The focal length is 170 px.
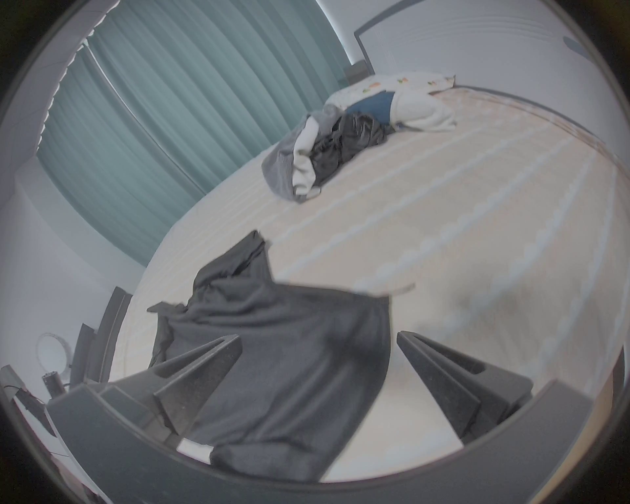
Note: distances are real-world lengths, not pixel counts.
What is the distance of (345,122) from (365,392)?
0.457 m

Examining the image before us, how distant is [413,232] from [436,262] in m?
0.047

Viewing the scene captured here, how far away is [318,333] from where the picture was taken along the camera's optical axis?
15.7 centimetres

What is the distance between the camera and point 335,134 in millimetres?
296

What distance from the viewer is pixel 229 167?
1.341m

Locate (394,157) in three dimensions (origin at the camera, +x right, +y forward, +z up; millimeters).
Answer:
(156, 286, 183)

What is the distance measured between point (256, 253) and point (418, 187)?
0.900 ft

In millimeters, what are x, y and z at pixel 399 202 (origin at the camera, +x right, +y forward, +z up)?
(118, 216, 69)

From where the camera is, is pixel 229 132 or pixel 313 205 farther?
pixel 229 132

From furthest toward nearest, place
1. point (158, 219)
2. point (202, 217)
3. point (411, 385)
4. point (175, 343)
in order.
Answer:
point (158, 219), point (202, 217), point (175, 343), point (411, 385)

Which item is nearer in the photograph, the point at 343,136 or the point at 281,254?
the point at 281,254

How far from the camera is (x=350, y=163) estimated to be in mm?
347

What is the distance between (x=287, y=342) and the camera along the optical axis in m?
0.163

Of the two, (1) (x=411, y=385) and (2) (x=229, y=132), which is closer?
(1) (x=411, y=385)

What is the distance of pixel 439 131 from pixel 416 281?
368 millimetres

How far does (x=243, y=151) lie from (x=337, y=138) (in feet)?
4.399

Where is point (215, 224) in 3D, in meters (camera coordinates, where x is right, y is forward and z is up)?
(-0.343, 0.536, 0.097)

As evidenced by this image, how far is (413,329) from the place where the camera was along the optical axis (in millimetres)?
126

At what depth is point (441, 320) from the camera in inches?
4.65

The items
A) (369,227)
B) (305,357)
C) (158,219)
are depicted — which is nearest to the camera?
(305,357)

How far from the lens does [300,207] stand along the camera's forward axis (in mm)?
323

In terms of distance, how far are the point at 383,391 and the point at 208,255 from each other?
1.520 feet

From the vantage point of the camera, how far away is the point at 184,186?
134.0 centimetres
